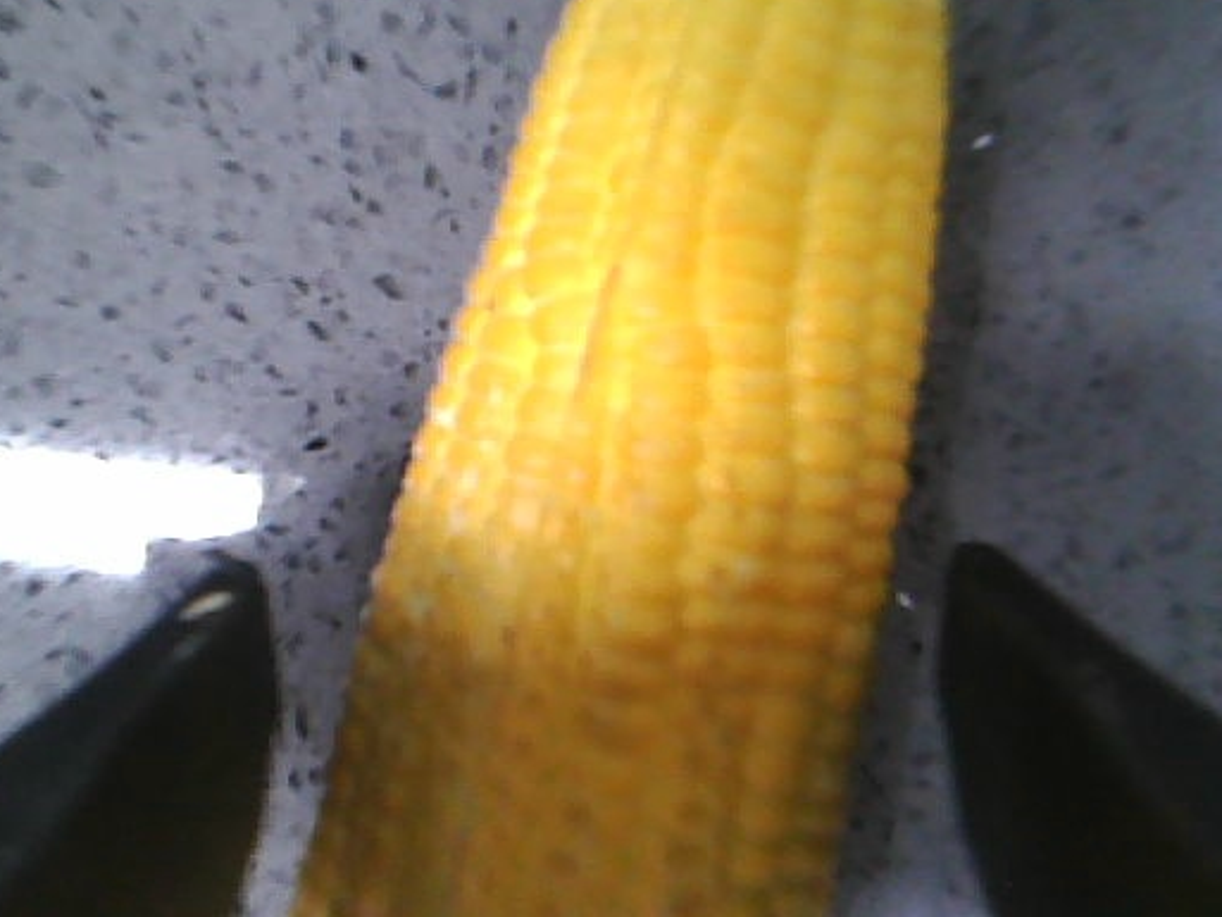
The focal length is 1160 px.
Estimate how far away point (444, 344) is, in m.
0.141
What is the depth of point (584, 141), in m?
0.105
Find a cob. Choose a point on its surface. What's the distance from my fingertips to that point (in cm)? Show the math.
Where the fingertips would meet: pixel (610, 636), depth ~ 11.7 cm
Cob: pixel (689, 465), depth ~ 9.8 cm
Ahead = object depth - fingertip depth = 9.8 - 11.7 = -1.9 cm
Right of the fingertips ~ 0.7 cm
Down from the fingertips ~ -2.0 cm
Total distance = sqrt(ahead**2 + right**2 + down**2) = sqrt((-1.9)**2 + 0.7**2 + (-2.0)**2) = 2.8 cm
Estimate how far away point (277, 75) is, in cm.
14.0
